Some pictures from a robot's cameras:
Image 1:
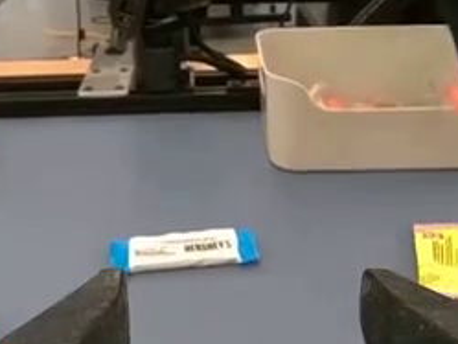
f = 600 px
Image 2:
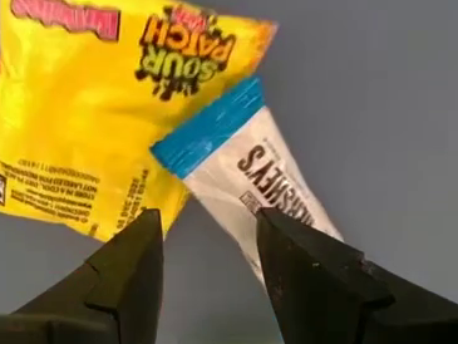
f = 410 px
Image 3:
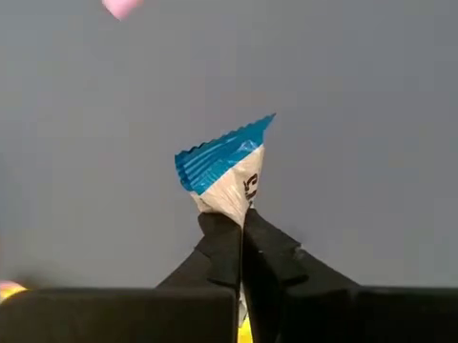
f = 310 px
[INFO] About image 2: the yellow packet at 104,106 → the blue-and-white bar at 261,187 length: 46 mm
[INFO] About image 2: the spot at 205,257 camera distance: 138 mm
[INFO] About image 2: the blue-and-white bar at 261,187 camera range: 111 mm
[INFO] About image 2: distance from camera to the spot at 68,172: 101 mm
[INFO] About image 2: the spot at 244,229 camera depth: 113 mm
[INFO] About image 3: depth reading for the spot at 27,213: 211 mm
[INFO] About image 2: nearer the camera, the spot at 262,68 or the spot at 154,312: the spot at 154,312
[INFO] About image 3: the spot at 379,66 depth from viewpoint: 170 mm
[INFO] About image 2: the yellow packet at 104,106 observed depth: 96 mm
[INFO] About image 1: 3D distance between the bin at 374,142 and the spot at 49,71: 381 mm
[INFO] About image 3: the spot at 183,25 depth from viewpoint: 177 mm
